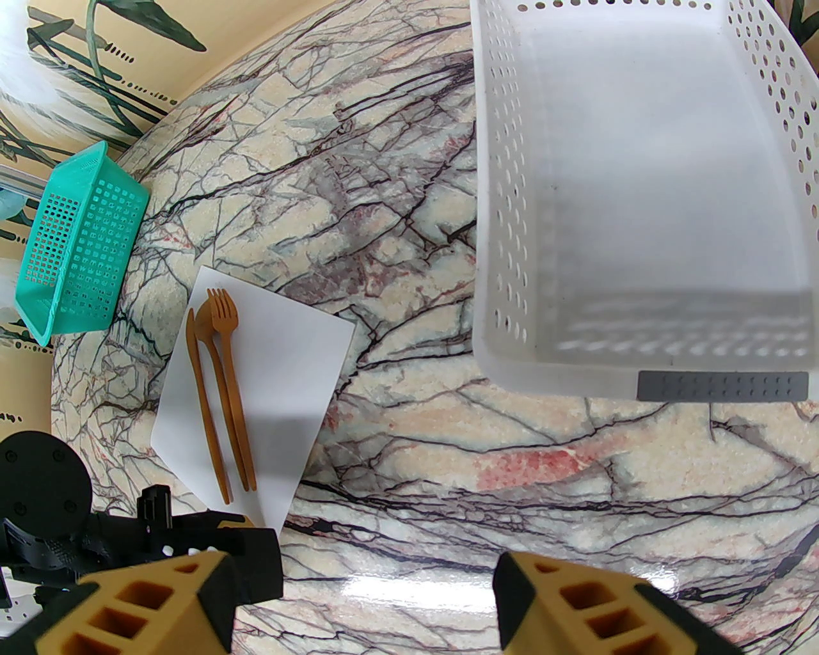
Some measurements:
Question: So, the white basket at x=505, y=268 or the paper napkin at x=276, y=364, which would you say is farther from the gripper's fingertips?
Answer: the paper napkin

Question: The utensils at x=221, y=390 is fixed in place; which horizontal direction should the white basket at x=505, y=268 be shifted to reach it?
Answer: left

Question: With the white basket at x=505, y=268 as the destination, does the utensils at x=221, y=390 travel closer to the camera or farther from the camera?
Answer: closer

